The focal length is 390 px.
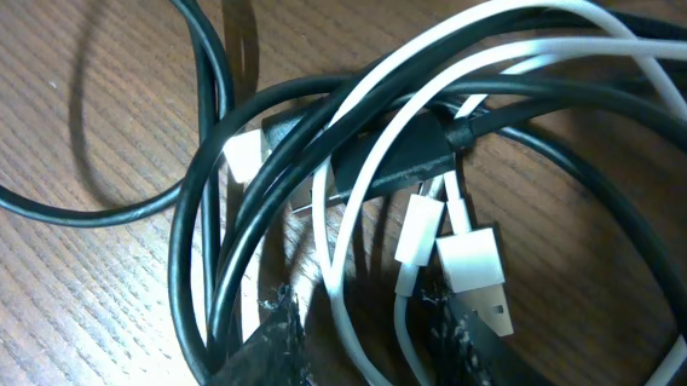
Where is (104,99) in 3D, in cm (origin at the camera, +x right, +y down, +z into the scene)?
(-7.2, -2.8, 11.9)

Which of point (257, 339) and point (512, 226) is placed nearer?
point (257, 339)

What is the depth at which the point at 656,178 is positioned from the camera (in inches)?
3.61

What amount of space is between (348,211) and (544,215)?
0.160ft

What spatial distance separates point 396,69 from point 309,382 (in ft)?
0.268

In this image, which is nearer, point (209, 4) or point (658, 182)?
point (658, 182)

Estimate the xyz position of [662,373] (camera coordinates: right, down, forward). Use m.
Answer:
(0.074, 0.042, 0.088)

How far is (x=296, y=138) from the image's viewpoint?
0.093m

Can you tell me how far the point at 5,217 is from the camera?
122 millimetres

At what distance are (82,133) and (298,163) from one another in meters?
0.074

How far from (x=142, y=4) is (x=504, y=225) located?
0.123m

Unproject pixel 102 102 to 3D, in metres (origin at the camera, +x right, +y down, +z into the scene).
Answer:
(-0.073, -0.027, 0.120)

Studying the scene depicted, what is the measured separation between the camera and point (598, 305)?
9.2cm

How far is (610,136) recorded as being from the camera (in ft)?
0.309

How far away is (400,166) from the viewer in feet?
0.307

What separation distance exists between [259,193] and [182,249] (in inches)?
0.89

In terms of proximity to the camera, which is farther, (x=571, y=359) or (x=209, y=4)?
(x=209, y=4)

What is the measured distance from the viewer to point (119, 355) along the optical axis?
0.113 metres

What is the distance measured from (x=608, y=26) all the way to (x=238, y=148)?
0.095 m

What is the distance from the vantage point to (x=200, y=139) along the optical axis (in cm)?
10.9

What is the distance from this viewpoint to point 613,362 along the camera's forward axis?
91 mm
